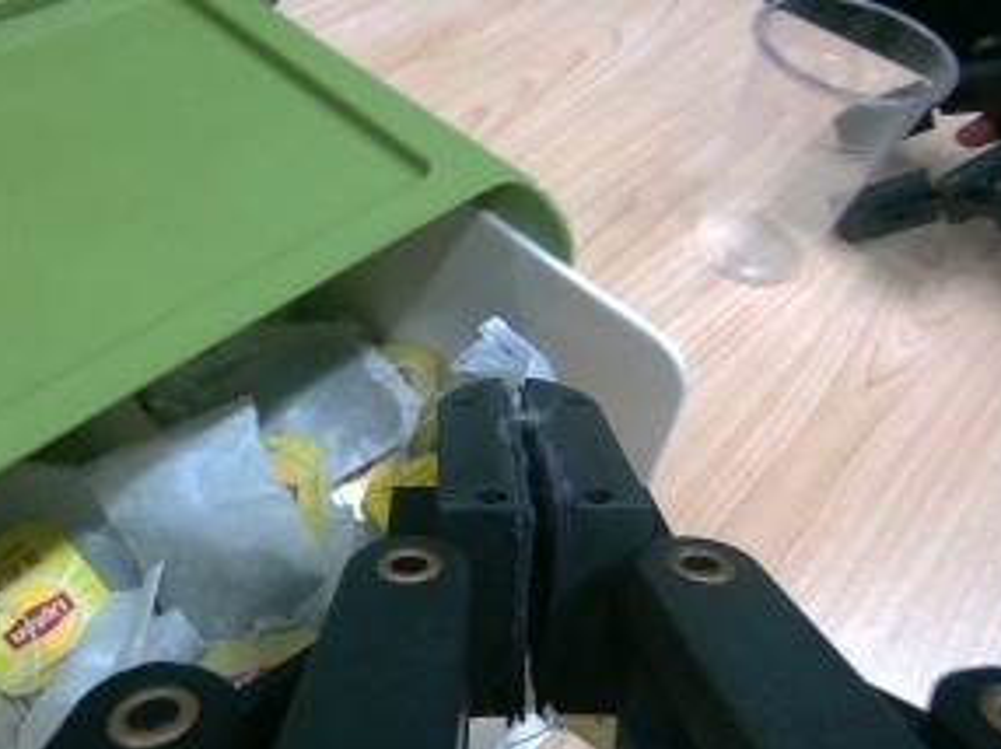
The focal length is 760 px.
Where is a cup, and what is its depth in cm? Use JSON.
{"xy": [782, 197], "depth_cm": 28.6}
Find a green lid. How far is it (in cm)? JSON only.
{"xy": [29, 187], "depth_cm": 14.6}
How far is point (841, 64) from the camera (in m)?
0.29
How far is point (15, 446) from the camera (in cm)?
10.8
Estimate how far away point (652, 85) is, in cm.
40.8
